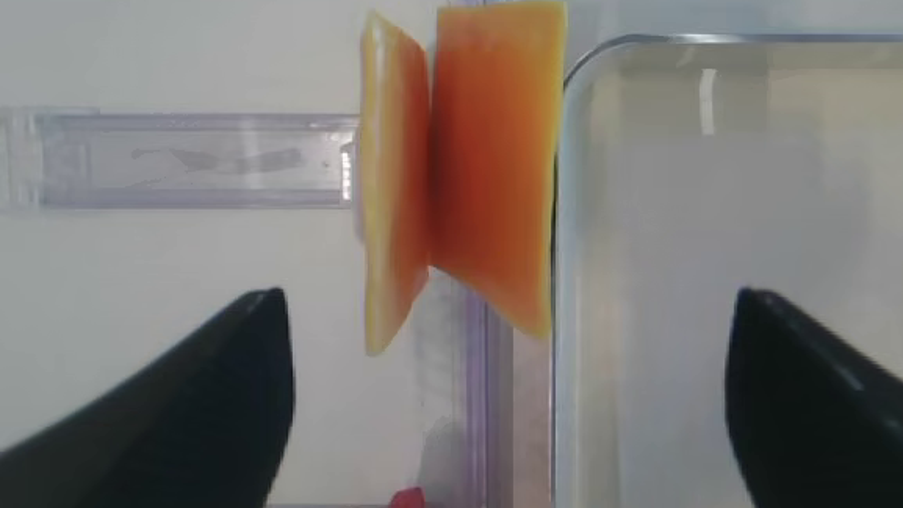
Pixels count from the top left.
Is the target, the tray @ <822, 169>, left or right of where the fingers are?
Right.
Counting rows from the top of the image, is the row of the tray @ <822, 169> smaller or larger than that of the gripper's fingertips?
Smaller.
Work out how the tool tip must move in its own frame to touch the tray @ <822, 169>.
0.116 m to the right / 0.040 m down / 0.152 m forward.
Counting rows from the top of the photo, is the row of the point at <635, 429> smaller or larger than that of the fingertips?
Larger.
